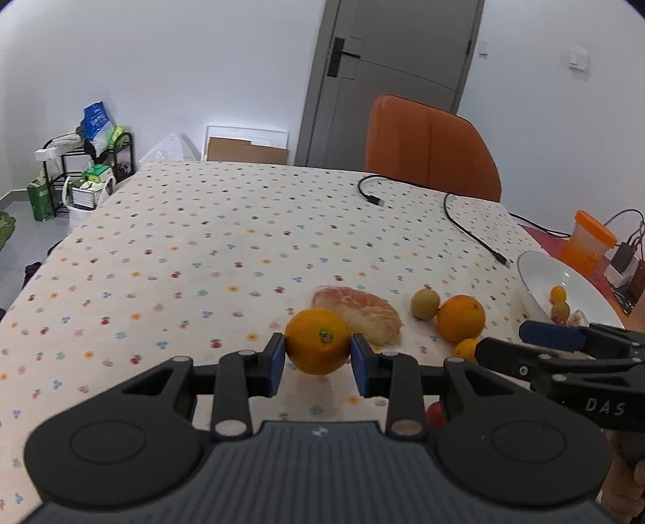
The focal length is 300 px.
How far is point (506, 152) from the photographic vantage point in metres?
1.131

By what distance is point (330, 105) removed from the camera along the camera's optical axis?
57.73 inches

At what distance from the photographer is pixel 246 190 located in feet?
1.250

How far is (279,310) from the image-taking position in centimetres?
22.7

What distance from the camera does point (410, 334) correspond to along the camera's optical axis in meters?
0.230

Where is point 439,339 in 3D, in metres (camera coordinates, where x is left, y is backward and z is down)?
(-0.099, -0.230, 0.058)

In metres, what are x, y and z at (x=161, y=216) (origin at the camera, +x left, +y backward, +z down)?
(0.177, -0.300, -0.059)

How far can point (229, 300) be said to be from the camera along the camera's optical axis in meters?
0.224

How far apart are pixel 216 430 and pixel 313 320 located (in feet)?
0.303

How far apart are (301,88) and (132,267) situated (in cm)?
153.4

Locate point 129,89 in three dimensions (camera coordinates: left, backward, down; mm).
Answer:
(1094, -1235, -1033)

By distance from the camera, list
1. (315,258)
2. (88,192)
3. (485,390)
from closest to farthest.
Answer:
(485,390), (315,258), (88,192)

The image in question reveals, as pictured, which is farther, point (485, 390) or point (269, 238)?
point (269, 238)

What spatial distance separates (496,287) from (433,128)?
1.702ft

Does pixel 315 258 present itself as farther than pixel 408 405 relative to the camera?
Yes

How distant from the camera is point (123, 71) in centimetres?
115.5

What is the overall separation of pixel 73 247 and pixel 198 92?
1519mm

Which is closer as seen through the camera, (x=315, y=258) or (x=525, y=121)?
(x=315, y=258)

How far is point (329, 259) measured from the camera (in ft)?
0.958

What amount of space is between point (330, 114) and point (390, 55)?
49.2cm

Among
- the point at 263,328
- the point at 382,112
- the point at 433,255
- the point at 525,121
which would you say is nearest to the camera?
the point at 263,328

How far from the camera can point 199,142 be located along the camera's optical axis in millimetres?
1521

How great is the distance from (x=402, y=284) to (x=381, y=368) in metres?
0.186
